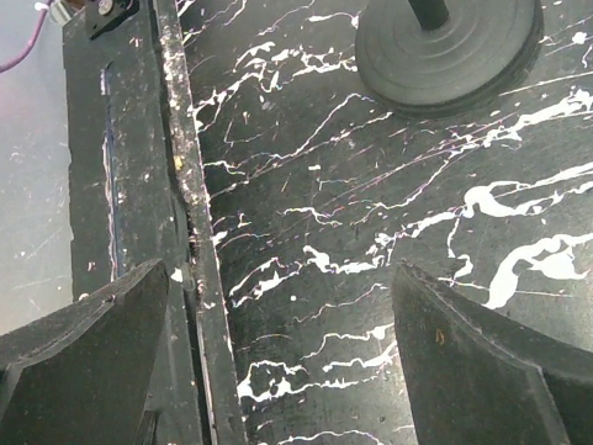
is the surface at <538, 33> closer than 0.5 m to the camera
yes
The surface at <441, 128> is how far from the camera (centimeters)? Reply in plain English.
The distance from the camera to the surface at <441, 128> is 28.6 cm.
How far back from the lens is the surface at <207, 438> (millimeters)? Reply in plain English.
The surface at <207, 438> has a depth from the camera of 323 mm.
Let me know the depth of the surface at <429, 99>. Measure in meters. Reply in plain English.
Seen from the camera, the surface at <429, 99> lies at a depth of 0.287 m.
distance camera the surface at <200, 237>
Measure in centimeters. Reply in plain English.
In camera coordinates, the surface at <200, 237> has a depth of 36.6 cm.
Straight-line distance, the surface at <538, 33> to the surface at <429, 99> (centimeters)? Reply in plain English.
The distance separating the surface at <538, 33> and the surface at <429, 99> is roughly 6.7 cm.
